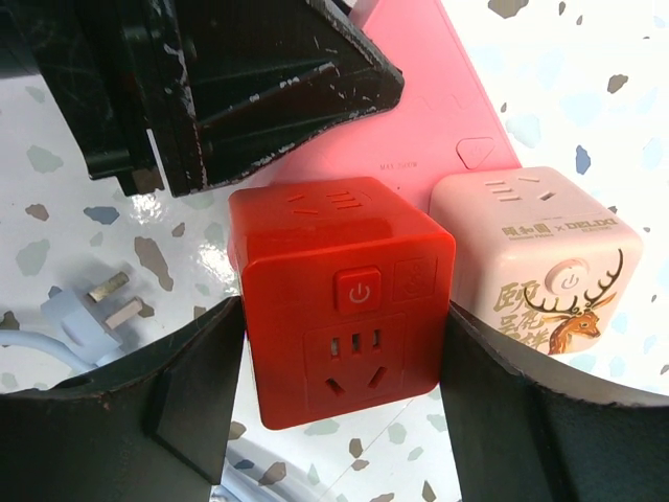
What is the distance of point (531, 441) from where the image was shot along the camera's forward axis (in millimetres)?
70

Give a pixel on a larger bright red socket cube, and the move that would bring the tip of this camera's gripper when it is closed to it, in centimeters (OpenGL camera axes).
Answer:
(339, 302), offset (0.0, 0.6, 4.1)

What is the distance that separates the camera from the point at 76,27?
3.01 inches

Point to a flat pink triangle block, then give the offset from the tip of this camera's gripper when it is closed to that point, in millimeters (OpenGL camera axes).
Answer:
(418,115), offset (30, 72, -6)

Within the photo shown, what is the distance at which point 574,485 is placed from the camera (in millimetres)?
62

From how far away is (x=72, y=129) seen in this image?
9.1cm

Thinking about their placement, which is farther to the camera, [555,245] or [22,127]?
[22,127]

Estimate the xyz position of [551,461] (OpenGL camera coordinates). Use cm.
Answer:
(3.3, -3.2, -6.4)

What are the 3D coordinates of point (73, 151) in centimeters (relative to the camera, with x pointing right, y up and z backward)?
(-12.7, 5.0, -19.2)

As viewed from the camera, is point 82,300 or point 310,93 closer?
point 310,93

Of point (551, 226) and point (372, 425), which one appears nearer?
point (551, 226)

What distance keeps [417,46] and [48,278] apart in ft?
0.665

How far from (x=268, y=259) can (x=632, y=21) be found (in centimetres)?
23.5

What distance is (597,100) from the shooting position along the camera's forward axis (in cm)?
21.8

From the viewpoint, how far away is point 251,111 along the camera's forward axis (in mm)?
115

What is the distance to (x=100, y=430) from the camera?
61mm

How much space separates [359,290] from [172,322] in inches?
5.74

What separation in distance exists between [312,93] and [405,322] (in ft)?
0.243

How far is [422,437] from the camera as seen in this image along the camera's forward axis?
0.254 metres
